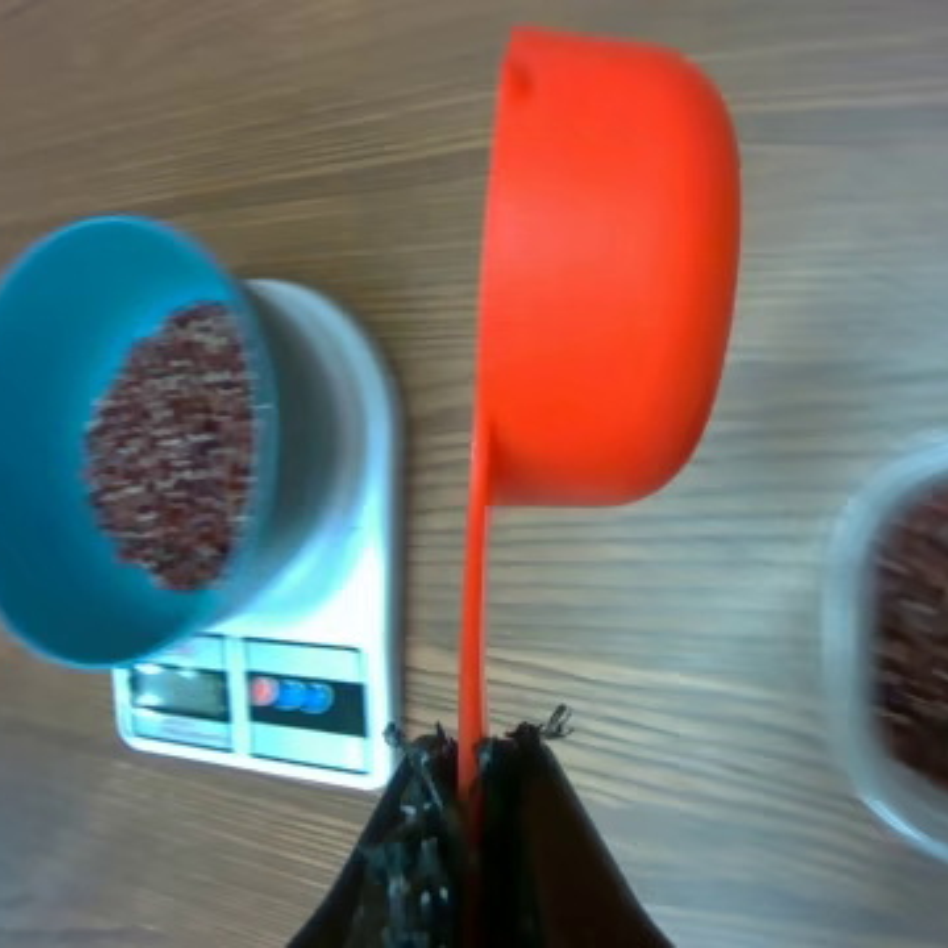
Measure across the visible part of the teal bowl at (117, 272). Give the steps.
Physical size: about 16.7 cm
Edge pixels: (110, 217), (110, 664)
Size in pixels = 664 - 217 = 447 px
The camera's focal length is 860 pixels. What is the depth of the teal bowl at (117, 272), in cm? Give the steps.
Distance from the camera = focal length * physical size / size in pixels = 860 * 16.7 / 447 = 32.1 cm
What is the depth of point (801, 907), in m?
0.302
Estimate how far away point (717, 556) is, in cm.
31.9
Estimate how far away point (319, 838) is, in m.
0.386
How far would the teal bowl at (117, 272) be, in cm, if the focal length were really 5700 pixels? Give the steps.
Distance from the camera = focal length * physical size / size in pixels = 5700 * 16.7 / 447 = 213.0 cm
